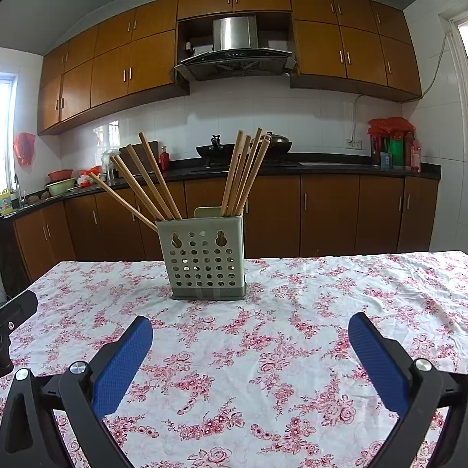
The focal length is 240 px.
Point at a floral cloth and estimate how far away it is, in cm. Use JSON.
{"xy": [254, 394], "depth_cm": 21.4}
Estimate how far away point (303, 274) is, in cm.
45.7
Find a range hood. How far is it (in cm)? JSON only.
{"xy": [237, 54], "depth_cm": 122.1}
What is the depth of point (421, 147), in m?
1.523
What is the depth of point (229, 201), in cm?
31.4
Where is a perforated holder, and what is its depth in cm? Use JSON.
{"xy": [201, 247], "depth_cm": 35.0}
